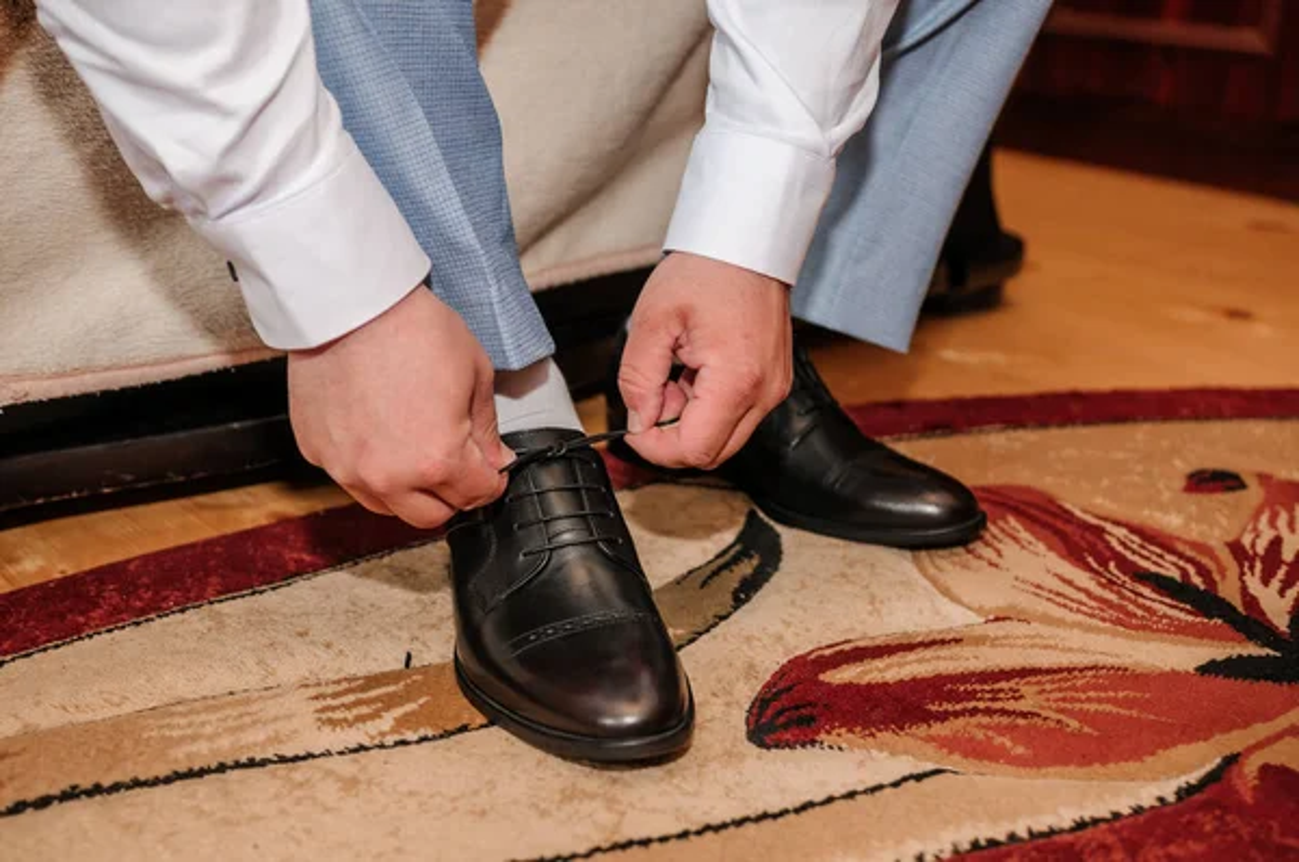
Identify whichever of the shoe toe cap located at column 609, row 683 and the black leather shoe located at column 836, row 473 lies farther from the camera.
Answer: That would be the black leather shoe.
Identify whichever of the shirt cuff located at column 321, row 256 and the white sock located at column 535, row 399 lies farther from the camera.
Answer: That would be the white sock.
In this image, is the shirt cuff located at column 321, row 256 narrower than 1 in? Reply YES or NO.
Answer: NO
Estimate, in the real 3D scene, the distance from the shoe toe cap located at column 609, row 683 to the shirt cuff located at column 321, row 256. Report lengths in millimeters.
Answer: About 267 mm.
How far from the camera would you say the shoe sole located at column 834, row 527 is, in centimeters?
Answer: 126.0 cm.
